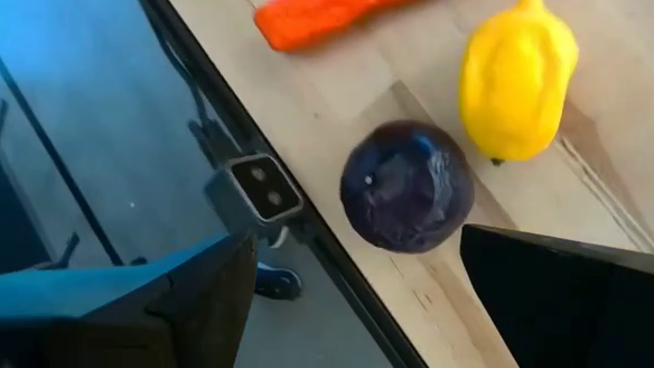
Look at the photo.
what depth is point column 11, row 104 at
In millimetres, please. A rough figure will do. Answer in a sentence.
The image puts point column 11, row 104 at a depth of 1478 millimetres.
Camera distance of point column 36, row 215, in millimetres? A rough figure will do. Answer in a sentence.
Seen from the camera, point column 36, row 215 lies at a depth of 1522 millimetres.
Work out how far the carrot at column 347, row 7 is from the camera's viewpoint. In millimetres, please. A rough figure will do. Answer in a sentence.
The carrot at column 347, row 7 sits 194 millimetres from the camera.
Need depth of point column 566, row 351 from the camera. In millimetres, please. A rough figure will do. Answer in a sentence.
Point column 566, row 351 appears at a camera distance of 68 millimetres.
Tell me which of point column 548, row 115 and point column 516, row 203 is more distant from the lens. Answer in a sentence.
Of point column 548, row 115 and point column 516, row 203, the camera is farther from point column 516, row 203.
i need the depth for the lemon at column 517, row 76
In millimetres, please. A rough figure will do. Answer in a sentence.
The camera is separated from the lemon at column 517, row 76 by 146 millimetres.
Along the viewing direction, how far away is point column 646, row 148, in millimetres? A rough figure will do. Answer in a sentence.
From the viewpoint of this photo, point column 646, row 148 is 163 millimetres away.
